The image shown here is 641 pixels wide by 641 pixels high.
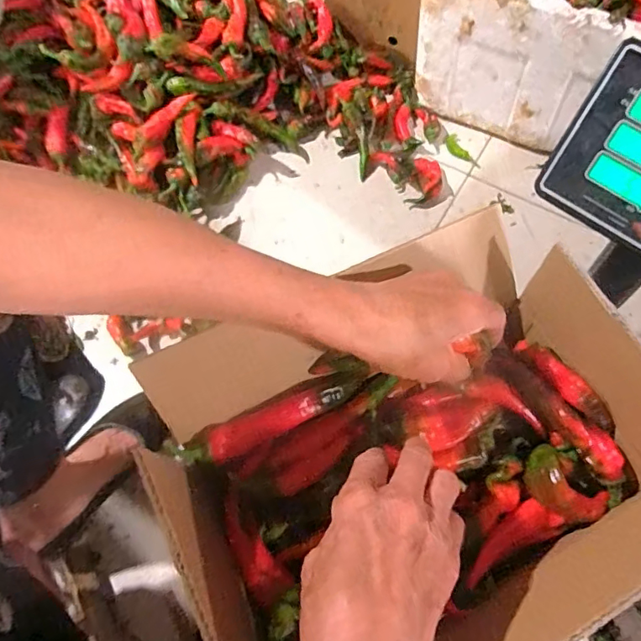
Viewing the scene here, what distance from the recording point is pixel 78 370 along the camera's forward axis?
0.548m

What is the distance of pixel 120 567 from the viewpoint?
2.122 feet

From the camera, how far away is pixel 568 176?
1.462 ft

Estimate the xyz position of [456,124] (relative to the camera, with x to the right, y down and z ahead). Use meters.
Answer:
(0.244, -0.335, 0.866)

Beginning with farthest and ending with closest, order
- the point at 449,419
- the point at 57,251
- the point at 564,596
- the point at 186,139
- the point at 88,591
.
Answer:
the point at 186,139 > the point at 88,591 > the point at 449,419 > the point at 564,596 > the point at 57,251

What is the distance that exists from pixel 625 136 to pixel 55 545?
0.741 metres

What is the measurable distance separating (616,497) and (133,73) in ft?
2.709

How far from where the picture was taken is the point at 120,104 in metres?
0.847

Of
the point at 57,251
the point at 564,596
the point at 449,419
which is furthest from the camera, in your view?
the point at 449,419

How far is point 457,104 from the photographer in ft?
2.714

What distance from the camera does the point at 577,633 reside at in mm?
242

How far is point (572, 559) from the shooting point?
0.310 m

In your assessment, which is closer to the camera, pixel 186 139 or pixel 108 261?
pixel 108 261

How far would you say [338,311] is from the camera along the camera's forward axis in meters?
0.281

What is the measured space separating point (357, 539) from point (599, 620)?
0.433 ft

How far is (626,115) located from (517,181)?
39.0 cm

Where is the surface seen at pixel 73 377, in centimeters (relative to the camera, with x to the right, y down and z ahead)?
(-23.2, 5.7, 54.9)

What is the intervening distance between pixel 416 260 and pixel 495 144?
58.7 centimetres

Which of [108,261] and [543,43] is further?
[543,43]

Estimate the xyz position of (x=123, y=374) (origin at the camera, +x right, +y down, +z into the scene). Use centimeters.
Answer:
(-26.3, 7.7, 77.6)

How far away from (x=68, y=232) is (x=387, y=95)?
78.7 cm

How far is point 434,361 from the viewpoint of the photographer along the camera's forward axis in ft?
0.992
